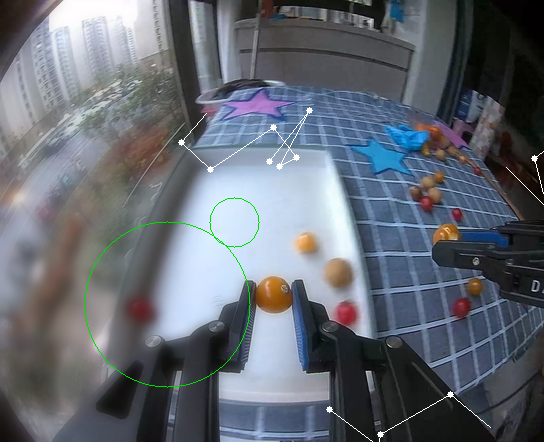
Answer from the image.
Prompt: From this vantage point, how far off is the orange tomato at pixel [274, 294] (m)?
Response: 0.110 m

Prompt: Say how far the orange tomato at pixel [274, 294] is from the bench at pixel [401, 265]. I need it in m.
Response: 0.164 m

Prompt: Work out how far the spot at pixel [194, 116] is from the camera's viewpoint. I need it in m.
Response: 0.897 m

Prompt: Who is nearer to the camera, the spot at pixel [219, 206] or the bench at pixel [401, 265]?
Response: the bench at pixel [401, 265]

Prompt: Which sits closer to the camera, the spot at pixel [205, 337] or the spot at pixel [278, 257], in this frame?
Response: the spot at pixel [205, 337]

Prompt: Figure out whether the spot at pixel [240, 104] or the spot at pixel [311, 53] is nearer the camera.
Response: the spot at pixel [240, 104]

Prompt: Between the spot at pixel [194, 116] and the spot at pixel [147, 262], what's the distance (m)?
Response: 0.986 m

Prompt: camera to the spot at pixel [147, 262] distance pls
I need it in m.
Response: 0.185 m

